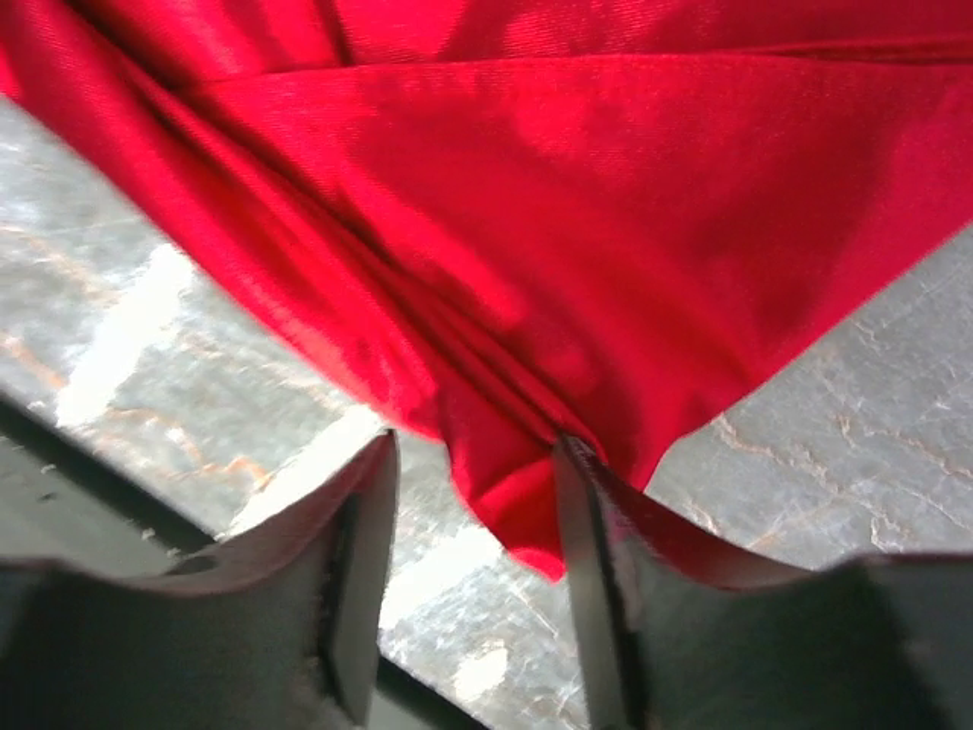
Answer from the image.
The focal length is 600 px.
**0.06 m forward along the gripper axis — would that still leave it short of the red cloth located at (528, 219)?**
No

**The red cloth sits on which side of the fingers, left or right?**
Going by the photo, right.

